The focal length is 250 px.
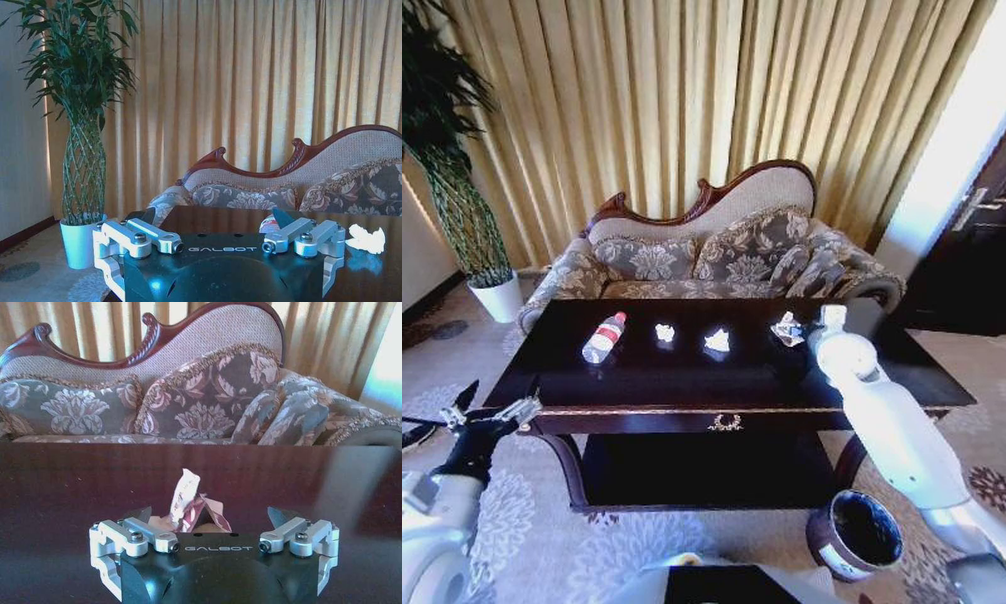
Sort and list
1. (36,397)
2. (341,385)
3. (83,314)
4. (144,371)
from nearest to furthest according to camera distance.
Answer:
(36,397), (144,371), (83,314), (341,385)

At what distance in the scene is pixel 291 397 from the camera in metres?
0.954

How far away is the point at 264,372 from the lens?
4.052 ft

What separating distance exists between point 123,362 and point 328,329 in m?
1.638

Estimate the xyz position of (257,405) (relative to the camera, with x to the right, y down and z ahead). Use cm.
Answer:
(25.4, -21.1, 106.0)

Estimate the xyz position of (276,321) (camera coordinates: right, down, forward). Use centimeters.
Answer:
(44.1, -75.1, 138.4)

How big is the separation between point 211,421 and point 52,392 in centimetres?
81.2

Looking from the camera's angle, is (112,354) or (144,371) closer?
(144,371)

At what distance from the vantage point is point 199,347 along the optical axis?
1.358 meters

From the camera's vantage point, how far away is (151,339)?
1.403 meters

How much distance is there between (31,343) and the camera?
132.8cm

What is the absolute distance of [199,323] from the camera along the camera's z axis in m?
1.359

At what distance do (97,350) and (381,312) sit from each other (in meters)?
2.229

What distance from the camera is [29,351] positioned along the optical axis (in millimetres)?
1331

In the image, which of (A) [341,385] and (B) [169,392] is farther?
(A) [341,385]

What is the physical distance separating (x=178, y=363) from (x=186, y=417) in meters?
0.356

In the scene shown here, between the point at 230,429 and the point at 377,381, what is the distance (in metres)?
1.172

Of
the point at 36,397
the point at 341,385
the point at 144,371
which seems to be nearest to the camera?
the point at 36,397

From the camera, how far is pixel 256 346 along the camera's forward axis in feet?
4.015

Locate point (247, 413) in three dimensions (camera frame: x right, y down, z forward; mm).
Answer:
(223, -186, 1108)

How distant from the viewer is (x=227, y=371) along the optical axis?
1.228 m

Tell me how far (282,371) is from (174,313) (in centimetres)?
94.3
